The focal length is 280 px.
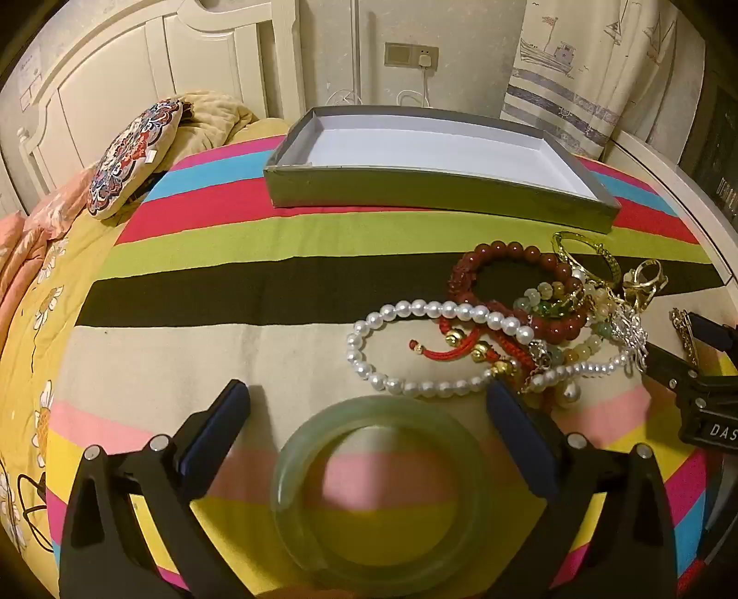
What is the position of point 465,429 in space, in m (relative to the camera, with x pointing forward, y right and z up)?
(0.101, 0.038, -0.050)

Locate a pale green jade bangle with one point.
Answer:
[295,466]

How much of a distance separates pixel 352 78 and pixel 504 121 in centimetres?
70.6

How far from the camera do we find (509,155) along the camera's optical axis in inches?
10.39

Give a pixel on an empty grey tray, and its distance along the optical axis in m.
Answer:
(415, 194), 0.183 m

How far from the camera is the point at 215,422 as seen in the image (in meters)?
0.080

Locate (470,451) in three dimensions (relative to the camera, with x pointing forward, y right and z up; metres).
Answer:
(0.094, 0.039, -0.057)

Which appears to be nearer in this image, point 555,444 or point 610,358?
point 555,444

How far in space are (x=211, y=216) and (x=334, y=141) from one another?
0.513 feet

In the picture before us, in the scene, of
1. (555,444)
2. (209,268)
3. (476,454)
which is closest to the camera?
(555,444)

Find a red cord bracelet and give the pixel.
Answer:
(442, 355)

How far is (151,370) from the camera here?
12.0 centimetres

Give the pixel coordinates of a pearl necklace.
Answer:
(406, 314)

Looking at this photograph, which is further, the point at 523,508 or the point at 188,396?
the point at 188,396

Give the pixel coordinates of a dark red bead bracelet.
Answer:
(530, 254)

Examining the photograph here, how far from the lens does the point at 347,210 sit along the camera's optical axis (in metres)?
0.192

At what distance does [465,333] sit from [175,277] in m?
0.181

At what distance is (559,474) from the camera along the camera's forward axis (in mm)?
54

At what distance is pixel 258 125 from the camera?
2.258 ft

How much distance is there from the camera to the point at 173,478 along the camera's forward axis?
0.173 ft

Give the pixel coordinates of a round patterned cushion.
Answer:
(134,156)

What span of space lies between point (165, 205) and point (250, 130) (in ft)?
2.069

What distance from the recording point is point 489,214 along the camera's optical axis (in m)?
0.193
